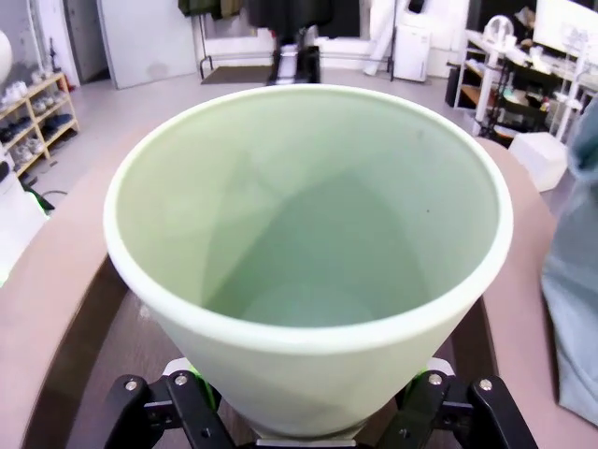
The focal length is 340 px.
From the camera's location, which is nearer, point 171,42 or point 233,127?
point 233,127

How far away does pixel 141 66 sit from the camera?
326.9 centimetres

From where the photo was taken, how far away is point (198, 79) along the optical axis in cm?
331.0

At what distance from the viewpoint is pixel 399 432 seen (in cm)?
7.3

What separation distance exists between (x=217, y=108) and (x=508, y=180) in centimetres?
36.7

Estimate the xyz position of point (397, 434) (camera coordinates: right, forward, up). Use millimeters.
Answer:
(24, 73, -51)

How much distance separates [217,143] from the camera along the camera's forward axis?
0.354 feet

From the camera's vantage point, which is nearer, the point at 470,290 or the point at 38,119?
the point at 470,290

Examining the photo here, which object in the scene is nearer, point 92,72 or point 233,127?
point 233,127

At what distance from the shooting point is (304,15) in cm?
21.0

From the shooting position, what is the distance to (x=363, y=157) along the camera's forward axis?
117mm

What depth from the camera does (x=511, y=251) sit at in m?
0.267

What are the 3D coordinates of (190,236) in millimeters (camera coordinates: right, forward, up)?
(-38, 109, -1)

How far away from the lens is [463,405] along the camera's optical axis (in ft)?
0.272

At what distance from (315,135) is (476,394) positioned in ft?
0.331

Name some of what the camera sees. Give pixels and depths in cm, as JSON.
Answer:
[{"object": "cup", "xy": [308, 235], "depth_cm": 13.9}]

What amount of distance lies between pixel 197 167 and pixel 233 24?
382.9 centimetres

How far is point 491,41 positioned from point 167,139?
9.175 feet
